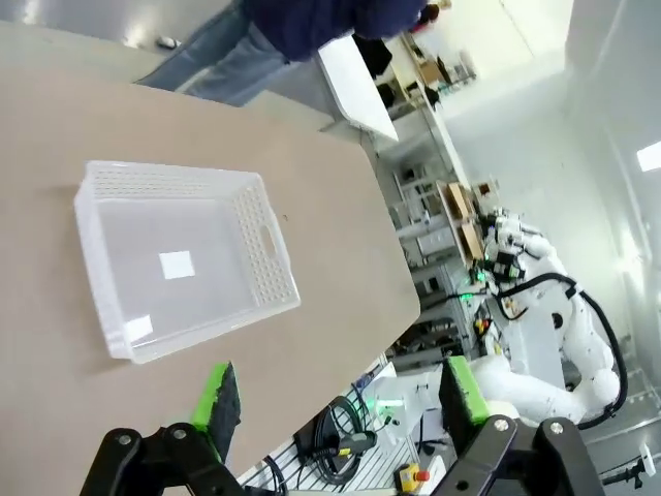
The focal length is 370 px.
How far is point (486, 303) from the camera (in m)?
2.62
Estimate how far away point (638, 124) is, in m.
2.29
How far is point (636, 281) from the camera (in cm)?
336.3
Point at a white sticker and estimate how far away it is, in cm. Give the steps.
Position in the image: (176, 262)
Opposite edges: (175, 252), (178, 277)
Apparent span = √((178 − 175)² + (277 − 252)²) = 25 px
Actual span ≈ 3.4 cm
Depth = focal length × actual span ÷ apparent span = 370 × 3.4 ÷ 25 = 50.3 cm
